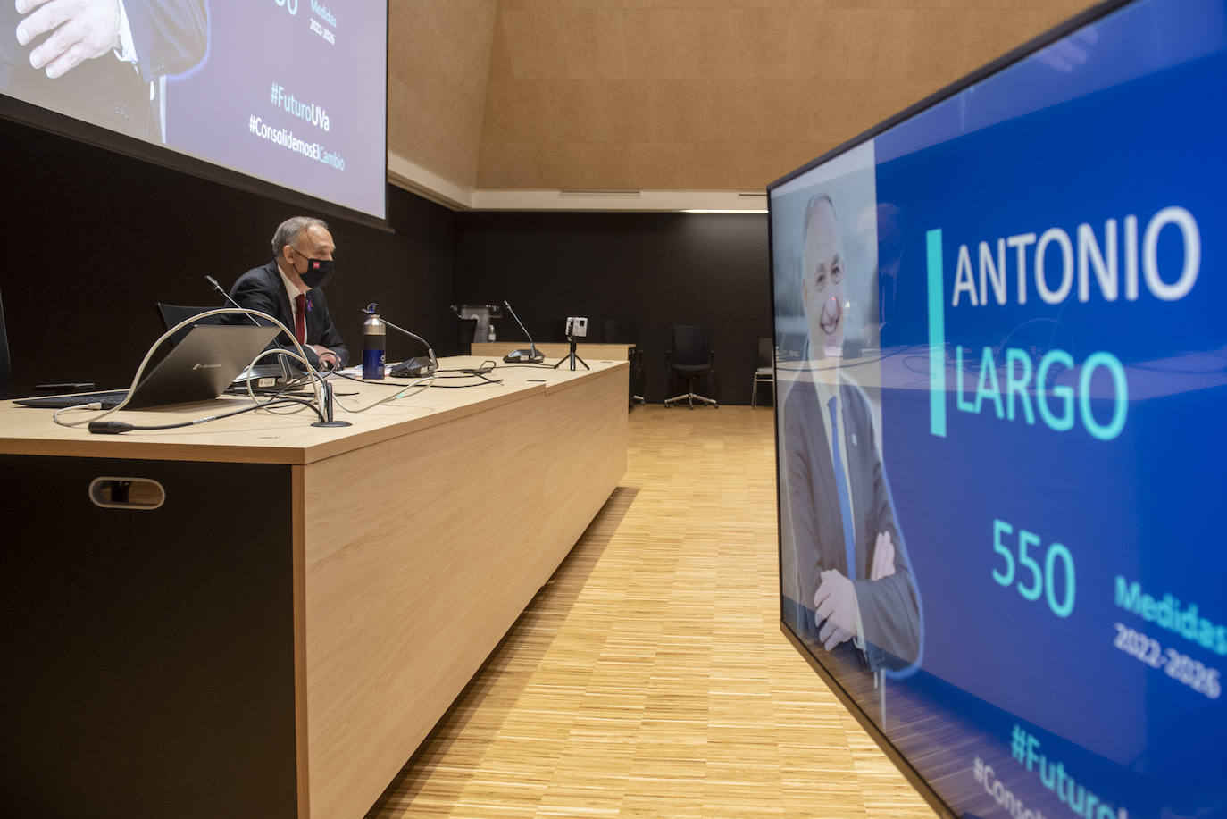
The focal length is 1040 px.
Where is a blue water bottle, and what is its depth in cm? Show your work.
Location: (373, 344)
Edge pixels: (373, 304), (373, 377)
Apparent size = 377 - 304 = 73 px
Real size ≈ 26.5 cm
Distance = focal length × real size / apparent size = 1040 × 26.5 / 73 = 377.5 cm
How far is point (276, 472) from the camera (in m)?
2.144
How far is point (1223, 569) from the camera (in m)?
1.190
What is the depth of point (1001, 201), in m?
1.324
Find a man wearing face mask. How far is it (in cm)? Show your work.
Location: (297, 290)
Edge pixels: (284, 221), (317, 369)
Apparent size = √((317 - 284)² + (369 - 221)²) = 152 px
Real size ≈ 64.1 cm
Distance = focal length × real size / apparent size = 1040 × 64.1 / 152 = 438.6 cm
